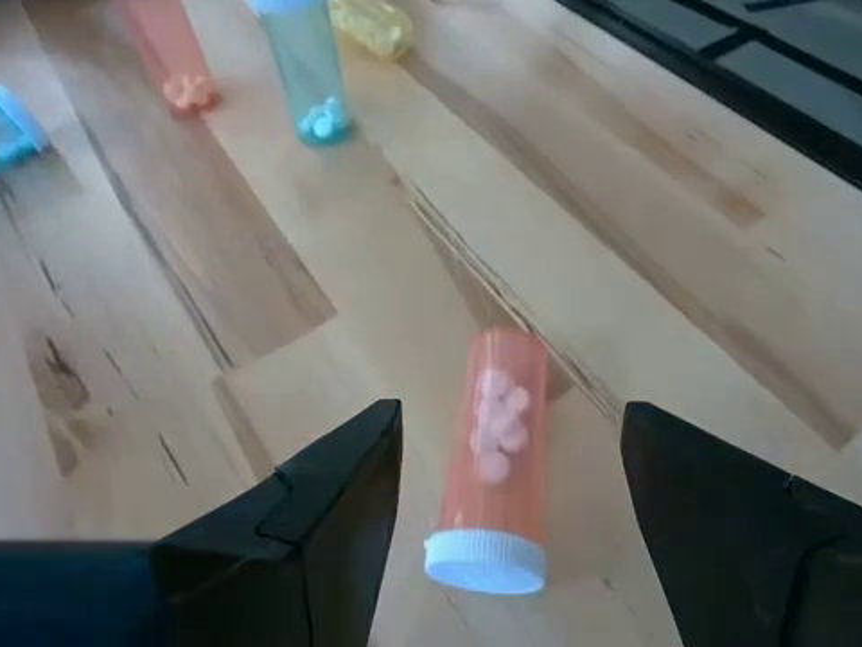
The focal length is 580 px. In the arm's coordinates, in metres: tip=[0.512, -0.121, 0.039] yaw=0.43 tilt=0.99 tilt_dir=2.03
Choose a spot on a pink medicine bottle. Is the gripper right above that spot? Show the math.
Pink medicine bottle: pixel (485, 545)
Where the gripper would land: (522, 490)
Error right in the image ≈ -0.008 m
Error up in the image ≈ -0.014 m
Image right, in the arm's axes = (cos(yaw), sin(yaw)) = (cos(0.43), sin(0.43)) = (0.909, 0.417)
Image up, in the arm's axes = (-sin(yaw), cos(yaw)) = (-0.417, 0.909)
Move = error right × image right + error up × image up = -0.008 × (0.909, 0.417) + (-0.014) × (-0.417, 0.909) = (-0.001, -0.016) m
New position = tip + move = (0.512, -0.121) + (-0.001, -0.016) = (0.511, -0.137) m
Length of the move = √((-0.001)² + (-0.016)²) = 0.016 m
Lined up (within 0.02 m)? 0.016 < 0.02, so yes
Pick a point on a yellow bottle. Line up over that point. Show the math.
Yellow bottle: pixel (385, 33)
Where the gripper would land: (522, 490)
Error right in the image ≈ -0.052 m
Error up in the image ≈ 0.218 m
Image right, in the arm's axes = (cos(yaw), sin(yaw)) = (cos(0.43), sin(0.43)) = (0.909, 0.417)
Image up, in the arm's axes = (-sin(yaw), cos(yaw)) = (-0.417, 0.909)
Move = error right × image right + error up × image up = -0.052 × (0.909, 0.417) + 0.218 × (-0.417, 0.909) = (-0.138, 0.176) m
New position = tip + move = (0.512, -0.121) + (-0.138, 0.176) = (0.374, 0.055) m
Length of the move = √((-0.138)² + 0.176²) = 0.224 m
Lined up before the move (within 0.02 m)? 0.224 ≥ 0.02, so no
